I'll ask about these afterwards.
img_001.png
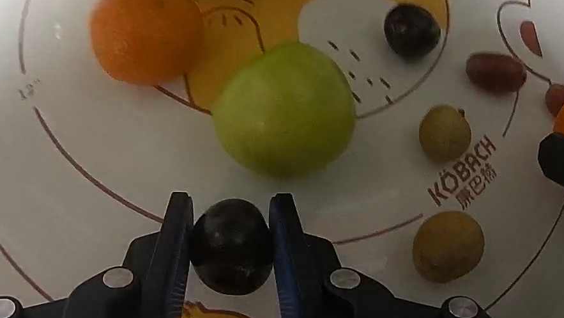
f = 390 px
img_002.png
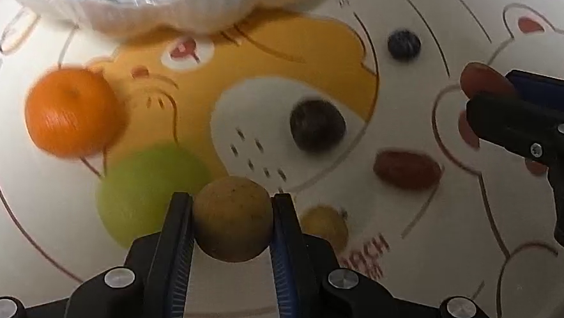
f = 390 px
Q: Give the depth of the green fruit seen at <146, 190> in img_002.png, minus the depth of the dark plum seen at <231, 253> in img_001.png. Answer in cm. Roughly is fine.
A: 3 cm
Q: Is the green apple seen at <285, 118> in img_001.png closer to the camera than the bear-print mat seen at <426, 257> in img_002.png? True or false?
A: true
